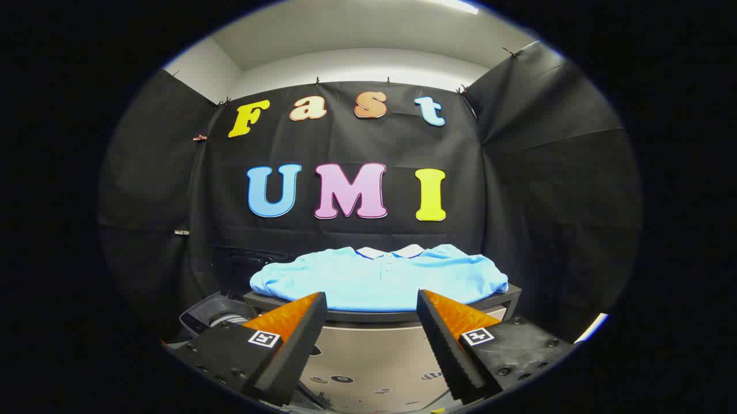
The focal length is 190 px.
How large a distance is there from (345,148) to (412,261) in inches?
30.41

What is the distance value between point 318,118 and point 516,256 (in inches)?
51.31

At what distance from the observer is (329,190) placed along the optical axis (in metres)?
0.885

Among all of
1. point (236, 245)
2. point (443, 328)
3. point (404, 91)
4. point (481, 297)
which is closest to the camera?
point (443, 328)

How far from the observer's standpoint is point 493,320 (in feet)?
0.258

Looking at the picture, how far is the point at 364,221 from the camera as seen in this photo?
884 mm

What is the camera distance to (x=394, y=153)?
902 millimetres

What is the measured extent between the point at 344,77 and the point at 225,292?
153.4 centimetres

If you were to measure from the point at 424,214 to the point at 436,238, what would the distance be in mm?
151

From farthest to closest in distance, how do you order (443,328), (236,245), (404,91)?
1. (404,91)
2. (236,245)
3. (443,328)

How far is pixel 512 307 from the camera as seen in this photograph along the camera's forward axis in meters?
0.175

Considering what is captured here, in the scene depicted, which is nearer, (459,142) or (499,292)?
(499,292)

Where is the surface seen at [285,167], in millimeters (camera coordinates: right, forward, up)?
(-454, 873, 279)

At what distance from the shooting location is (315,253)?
40.5 cm

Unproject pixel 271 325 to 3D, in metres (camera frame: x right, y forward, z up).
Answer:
(-0.062, 0.082, -0.077)

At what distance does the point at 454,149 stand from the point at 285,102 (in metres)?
1.089

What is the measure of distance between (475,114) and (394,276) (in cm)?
118.7

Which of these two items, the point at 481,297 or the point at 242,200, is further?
the point at 242,200

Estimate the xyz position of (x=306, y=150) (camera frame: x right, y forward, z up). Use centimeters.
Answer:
(-34.8, 89.0, 38.5)

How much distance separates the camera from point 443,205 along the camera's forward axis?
88.4cm

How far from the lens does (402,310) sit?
0.625 ft

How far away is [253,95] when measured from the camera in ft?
2.928
